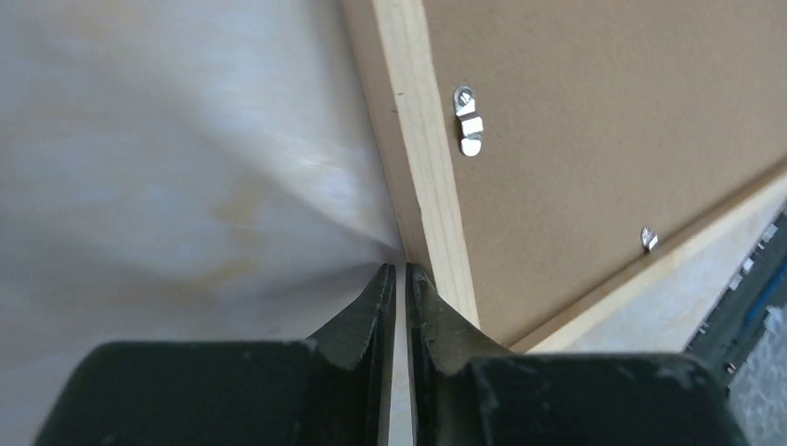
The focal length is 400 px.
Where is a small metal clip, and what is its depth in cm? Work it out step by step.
Position in the image: (468, 116)
Edges: (463, 85), (475, 154)
Size in the image = √((475 - 463)² + (154 - 85)²) = 70 px
Real size ≈ 2.5 cm
Distance from the camera = focal length · real size / size in the image = 400 · 2.5 / 70 = 14.3 cm
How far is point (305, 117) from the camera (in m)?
0.121
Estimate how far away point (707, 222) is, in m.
0.243
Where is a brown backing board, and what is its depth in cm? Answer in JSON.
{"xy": [632, 88], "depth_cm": 18.0}
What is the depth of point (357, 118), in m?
0.129
